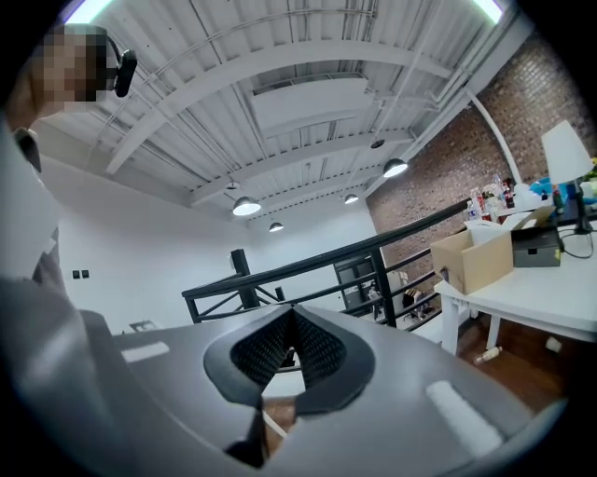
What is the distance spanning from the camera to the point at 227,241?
4164mm

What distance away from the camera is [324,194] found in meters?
5.89

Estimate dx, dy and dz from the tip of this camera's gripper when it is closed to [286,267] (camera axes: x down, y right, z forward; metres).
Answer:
(0.151, -0.043, 0.756)

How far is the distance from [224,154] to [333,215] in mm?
4743

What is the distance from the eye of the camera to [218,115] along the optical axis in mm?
1420

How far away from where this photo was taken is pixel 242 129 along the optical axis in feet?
5.93

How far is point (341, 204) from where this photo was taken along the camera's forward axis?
588.0 centimetres

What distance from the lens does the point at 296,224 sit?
5.98 meters

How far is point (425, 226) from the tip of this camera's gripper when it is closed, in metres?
1.18

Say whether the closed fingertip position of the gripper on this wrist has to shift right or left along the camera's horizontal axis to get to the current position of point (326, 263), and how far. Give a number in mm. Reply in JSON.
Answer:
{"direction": "right", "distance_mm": 208}

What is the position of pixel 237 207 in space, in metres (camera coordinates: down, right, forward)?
(-0.480, -0.988, 2.303)

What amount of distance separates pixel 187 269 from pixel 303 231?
14.589ft

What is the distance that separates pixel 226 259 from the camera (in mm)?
3849

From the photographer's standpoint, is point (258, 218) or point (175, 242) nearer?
point (175, 242)

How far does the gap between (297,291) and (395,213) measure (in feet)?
16.02

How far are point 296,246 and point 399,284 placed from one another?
4.68 metres

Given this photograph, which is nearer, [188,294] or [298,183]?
[188,294]

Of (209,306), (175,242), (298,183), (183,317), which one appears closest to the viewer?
(183,317)

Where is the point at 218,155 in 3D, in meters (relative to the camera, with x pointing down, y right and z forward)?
(-1.442, -1.367, 2.156)

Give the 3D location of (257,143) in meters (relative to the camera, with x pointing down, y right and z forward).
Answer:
(-1.651, -0.665, 2.244)

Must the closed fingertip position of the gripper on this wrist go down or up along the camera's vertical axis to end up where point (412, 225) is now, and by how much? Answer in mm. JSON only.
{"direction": "up", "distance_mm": 117}

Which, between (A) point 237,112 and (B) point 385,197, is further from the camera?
(B) point 385,197

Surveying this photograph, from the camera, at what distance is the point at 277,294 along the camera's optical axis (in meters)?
3.41

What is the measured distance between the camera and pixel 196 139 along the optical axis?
1.64 metres

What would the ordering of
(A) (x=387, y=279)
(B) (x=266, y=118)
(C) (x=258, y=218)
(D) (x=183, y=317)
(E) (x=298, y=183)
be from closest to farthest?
1. (A) (x=387, y=279)
2. (B) (x=266, y=118)
3. (D) (x=183, y=317)
4. (E) (x=298, y=183)
5. (C) (x=258, y=218)

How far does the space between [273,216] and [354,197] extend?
342.0 centimetres

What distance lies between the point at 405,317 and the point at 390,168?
527.5 centimetres
